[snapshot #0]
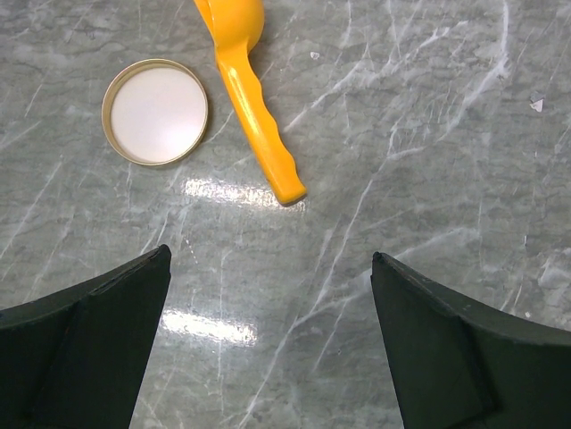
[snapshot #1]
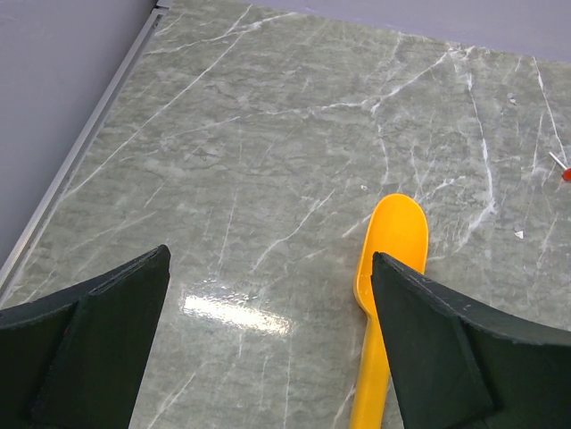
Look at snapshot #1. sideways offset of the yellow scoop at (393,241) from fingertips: 10.5 centimetres to the right
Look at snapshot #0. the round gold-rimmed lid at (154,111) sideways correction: 10.1 centimetres to the left
